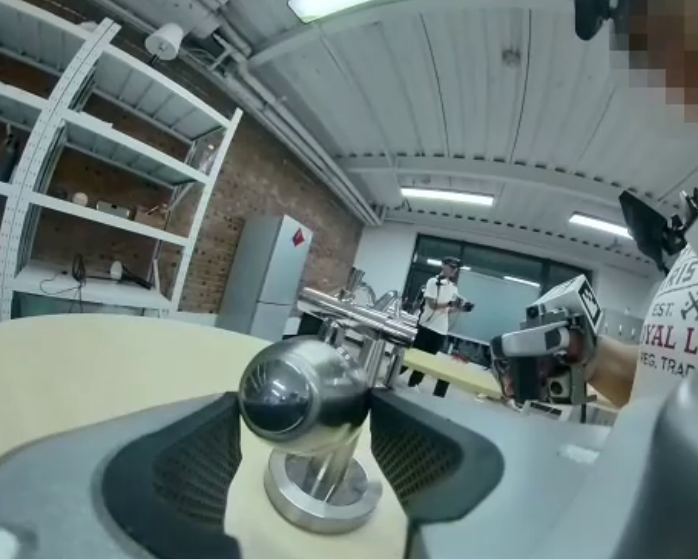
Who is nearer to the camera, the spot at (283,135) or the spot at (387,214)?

the spot at (283,135)

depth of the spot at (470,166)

about 245 cm

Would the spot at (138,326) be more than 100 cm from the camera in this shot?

nope

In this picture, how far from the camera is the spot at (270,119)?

about 190 cm

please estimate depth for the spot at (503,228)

about 386 cm

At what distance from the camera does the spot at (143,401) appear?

about 25 cm

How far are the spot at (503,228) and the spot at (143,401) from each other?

about 488 cm

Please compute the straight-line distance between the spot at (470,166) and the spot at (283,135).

about 211 cm

